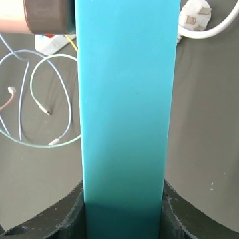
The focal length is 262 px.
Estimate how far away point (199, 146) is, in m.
0.26
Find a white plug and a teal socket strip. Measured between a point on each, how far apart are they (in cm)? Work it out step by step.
White plug: pixel (197, 14), depth ≈ 25.9 cm
Teal socket strip: pixel (124, 115), depth ≈ 8.8 cm
Offset in the image plane ≈ 13.8 cm
Depth offset = 25.9 - 8.8 = 17.1 cm
Straight-line distance = sqrt(offset in the image plane^2 + depth offset^2) = sqrt(13.8^2 + 17.1^2) = 22.0 cm
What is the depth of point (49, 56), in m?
0.46
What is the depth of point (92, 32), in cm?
7.9
